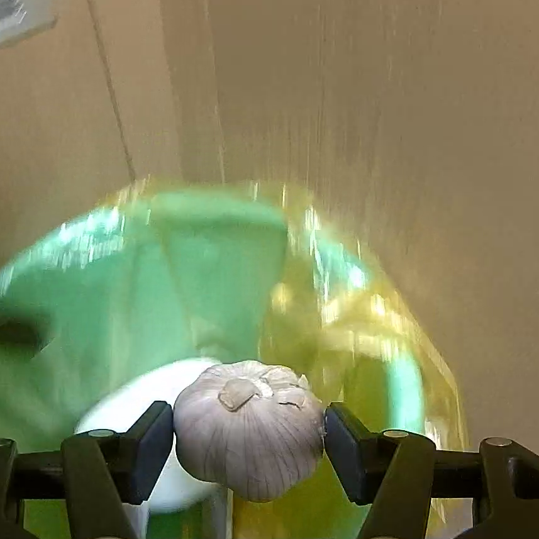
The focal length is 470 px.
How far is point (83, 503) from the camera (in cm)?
6.7
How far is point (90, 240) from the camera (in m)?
0.326
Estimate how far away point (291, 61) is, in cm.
24.1
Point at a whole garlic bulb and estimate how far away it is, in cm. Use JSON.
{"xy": [250, 426], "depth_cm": 11.9}
